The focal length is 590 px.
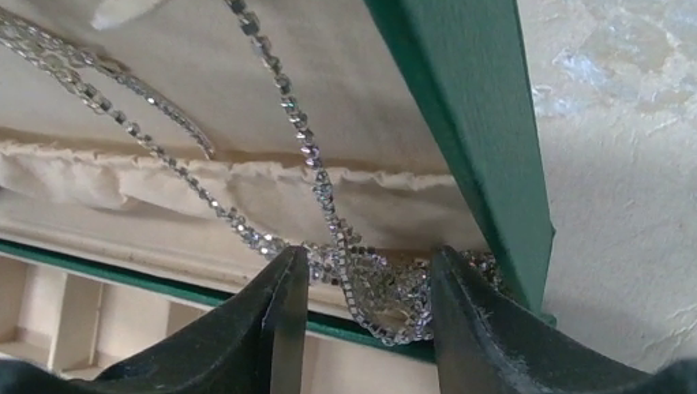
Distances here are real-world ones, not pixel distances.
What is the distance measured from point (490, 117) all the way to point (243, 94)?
0.170 feet

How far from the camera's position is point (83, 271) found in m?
0.222

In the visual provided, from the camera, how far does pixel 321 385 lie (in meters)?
0.195

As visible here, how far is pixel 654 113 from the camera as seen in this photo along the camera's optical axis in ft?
0.664

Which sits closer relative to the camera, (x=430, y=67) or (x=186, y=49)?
(x=430, y=67)

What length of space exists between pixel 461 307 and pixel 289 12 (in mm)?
55

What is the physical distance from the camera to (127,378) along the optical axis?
0.234 feet

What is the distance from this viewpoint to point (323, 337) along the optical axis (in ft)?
0.600

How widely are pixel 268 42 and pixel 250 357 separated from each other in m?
0.048

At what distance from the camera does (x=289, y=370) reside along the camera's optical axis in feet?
0.355

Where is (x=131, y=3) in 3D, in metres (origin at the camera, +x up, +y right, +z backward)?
(0.027, -0.030, -0.083)

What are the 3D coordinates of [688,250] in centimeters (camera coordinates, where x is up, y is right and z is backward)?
(-1.8, 11.4, -19.3)

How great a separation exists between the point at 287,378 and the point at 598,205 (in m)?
0.145

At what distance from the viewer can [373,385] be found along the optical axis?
189 millimetres

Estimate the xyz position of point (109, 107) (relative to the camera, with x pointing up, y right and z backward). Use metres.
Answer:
(0.020, -0.053, -0.135)

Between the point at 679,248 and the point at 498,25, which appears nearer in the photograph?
the point at 498,25

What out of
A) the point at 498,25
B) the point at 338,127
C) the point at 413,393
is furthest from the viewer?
the point at 413,393

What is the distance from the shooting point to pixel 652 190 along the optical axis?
200 mm

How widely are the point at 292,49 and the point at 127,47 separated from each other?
3.3cm

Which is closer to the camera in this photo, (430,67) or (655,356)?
(430,67)

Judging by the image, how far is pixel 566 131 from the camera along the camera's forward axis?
21.4cm

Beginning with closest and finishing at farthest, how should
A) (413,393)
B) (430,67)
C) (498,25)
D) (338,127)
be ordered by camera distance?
(430,67)
(498,25)
(338,127)
(413,393)

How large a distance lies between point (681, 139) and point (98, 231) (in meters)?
0.209
